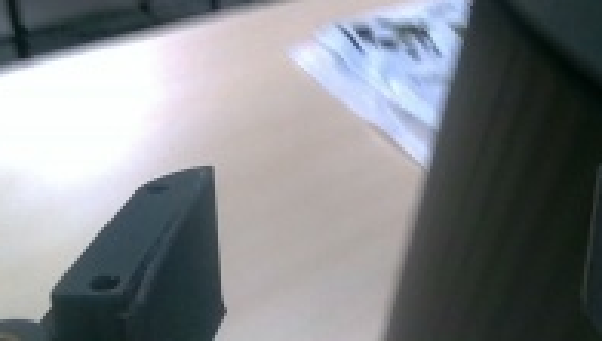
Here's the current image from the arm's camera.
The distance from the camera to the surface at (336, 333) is 38 centimetres.
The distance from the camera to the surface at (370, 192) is 48 centimetres.
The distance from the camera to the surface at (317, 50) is 61 centimetres.
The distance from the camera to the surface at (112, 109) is 51 centimetres.
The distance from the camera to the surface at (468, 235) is 18 centimetres.
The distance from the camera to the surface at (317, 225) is 44 centimetres.
